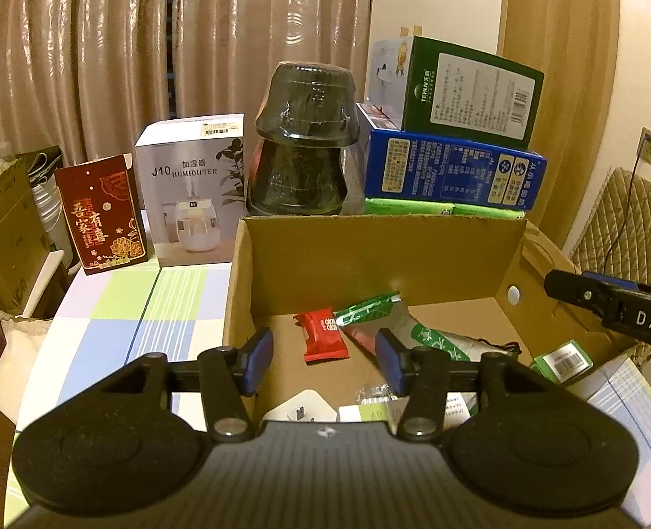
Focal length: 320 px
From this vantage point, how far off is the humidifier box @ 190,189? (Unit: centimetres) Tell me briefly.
Looks like 36.2cm.
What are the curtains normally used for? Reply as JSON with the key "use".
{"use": "covering a window"}
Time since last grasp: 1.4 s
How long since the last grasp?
1.4 s
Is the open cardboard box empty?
No
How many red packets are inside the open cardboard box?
One
